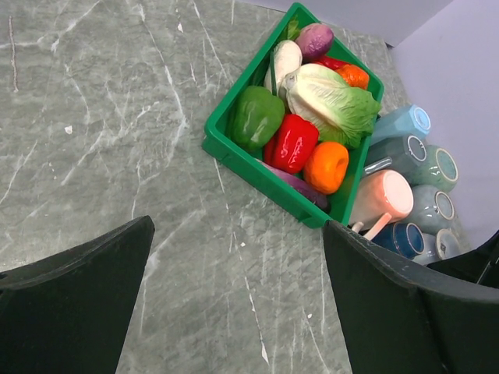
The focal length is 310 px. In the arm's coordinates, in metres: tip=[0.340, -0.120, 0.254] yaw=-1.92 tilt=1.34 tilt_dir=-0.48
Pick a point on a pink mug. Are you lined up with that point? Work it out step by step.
Pink mug: at (383, 202)
Going straight down, the gripper lands at: (140, 281)
Error right in the image ≈ 0.324 m
Error up in the image ≈ 0.128 m
Image right, in the arm's axes = (cos(yaw), sin(yaw)) = (cos(-1.92), sin(-1.92)) = (-0.342, -0.940)
Image up, in the arm's axes = (-sin(yaw), cos(yaw)) = (0.940, -0.342)
Move = error right · image right + error up · image up = 0.324 · (-0.342, -0.940) + 0.128 · (0.940, -0.342) = (0.010, -0.348) m
New position = tip + move = (0.340, -0.120) + (0.010, -0.348) = (0.350, -0.468) m
Length of the move = √(0.010² + (-0.348)²) = 0.348 m
Lined up (within 0.02 m)? 0.348 ≥ 0.02, so no
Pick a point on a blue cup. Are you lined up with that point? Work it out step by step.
Blue cup: at (401, 238)
Going straight down, the gripper lands at: (140, 281)
Error right in the image ≈ 0.364 m
Error up in the image ≈ 0.081 m
Image right, in the arm's axes = (cos(yaw), sin(yaw)) = (cos(-1.92), sin(-1.92)) = (-0.342, -0.940)
Image up, in the arm's axes = (-sin(yaw), cos(yaw)) = (0.940, -0.342)
Move = error right · image right + error up · image up = 0.364 · (-0.342, -0.940) + 0.081 · (0.940, -0.342) = (-0.048, -0.370) m
New position = tip + move = (0.340, -0.120) + (-0.048, -0.370) = (0.292, -0.490) m
Length of the move = √((-0.048)² + (-0.370)²) = 0.373 m
Lined up (within 0.02 m)? 0.373 ≥ 0.02, so no
